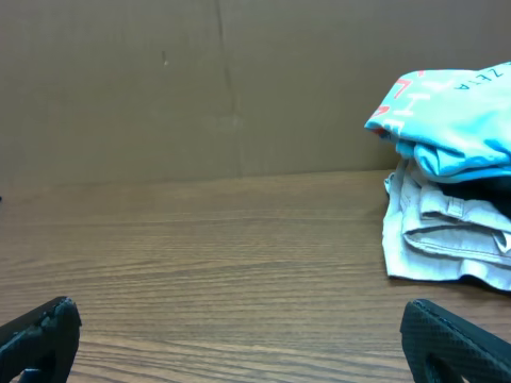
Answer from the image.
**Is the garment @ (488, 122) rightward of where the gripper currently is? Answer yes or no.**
Yes.

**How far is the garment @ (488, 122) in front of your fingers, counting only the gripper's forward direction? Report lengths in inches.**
8.9

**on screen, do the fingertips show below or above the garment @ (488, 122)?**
Below.

